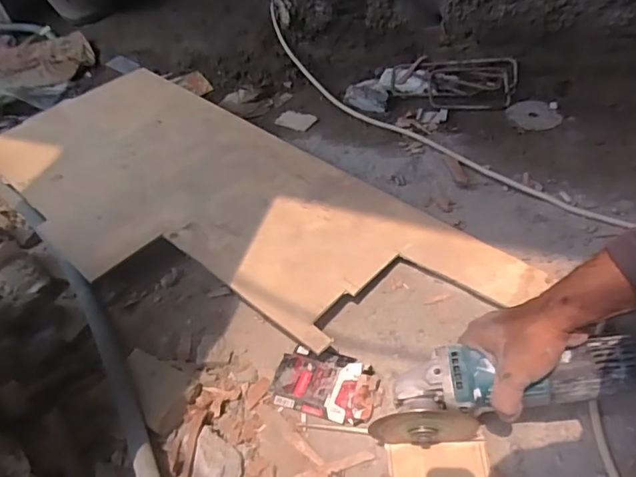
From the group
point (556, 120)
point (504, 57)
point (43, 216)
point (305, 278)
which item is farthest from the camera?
point (504, 57)

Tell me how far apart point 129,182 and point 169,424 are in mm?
456

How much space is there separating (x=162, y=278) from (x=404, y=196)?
405mm

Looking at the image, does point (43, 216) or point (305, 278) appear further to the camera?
point (43, 216)

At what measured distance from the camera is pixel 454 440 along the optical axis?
0.534 meters

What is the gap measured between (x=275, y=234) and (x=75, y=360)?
1.034ft

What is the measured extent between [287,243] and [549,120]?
54.2cm

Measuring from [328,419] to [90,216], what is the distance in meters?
0.501

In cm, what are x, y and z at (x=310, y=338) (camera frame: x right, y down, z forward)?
(-0.9, 12.3, 62.9)

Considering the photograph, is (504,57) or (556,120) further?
(504,57)

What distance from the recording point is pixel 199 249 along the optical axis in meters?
0.752

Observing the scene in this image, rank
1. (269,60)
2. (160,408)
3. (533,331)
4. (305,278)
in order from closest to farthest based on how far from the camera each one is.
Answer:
1. (533,331)
2. (160,408)
3. (305,278)
4. (269,60)

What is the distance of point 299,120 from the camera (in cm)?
104.7

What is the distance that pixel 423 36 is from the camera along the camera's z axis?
1.091 m

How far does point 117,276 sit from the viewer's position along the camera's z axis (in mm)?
751

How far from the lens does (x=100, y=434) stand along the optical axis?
0.590 metres

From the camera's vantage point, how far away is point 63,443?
0.566m

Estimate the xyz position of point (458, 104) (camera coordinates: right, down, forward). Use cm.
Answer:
(27.2, -25.9, 98.9)

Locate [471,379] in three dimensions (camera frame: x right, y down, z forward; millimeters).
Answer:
(147, 135, 490)

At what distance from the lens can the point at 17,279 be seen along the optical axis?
0.730 meters

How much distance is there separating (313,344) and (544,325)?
271 millimetres

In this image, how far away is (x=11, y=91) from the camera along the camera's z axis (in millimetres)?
1250

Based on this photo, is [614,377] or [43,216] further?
[43,216]
